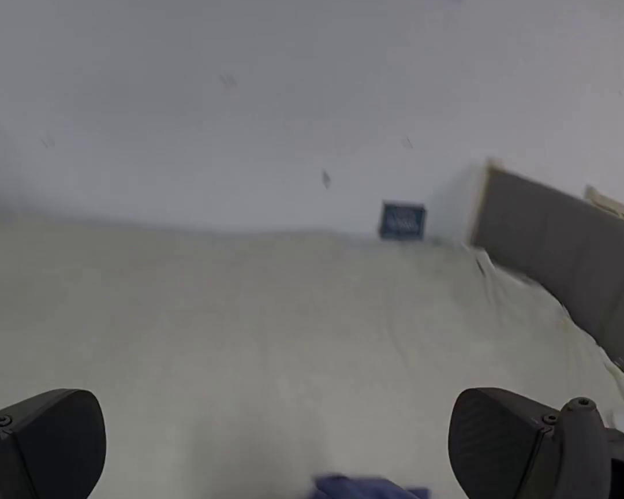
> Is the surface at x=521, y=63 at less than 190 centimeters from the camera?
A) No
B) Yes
B) Yes
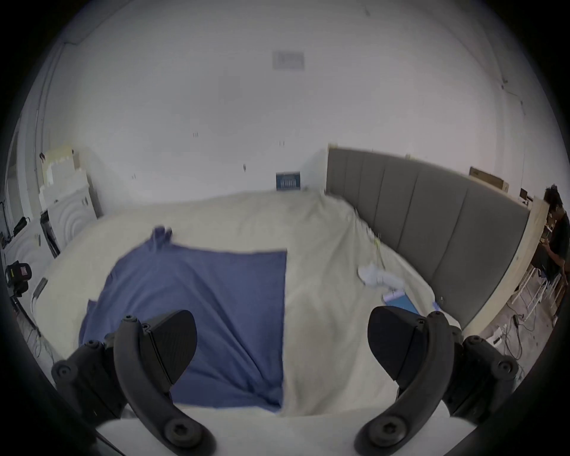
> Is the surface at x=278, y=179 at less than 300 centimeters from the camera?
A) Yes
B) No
A) Yes
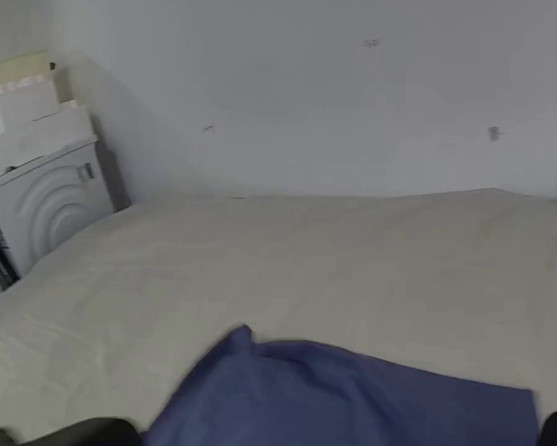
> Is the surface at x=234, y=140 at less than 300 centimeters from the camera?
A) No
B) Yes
B) Yes
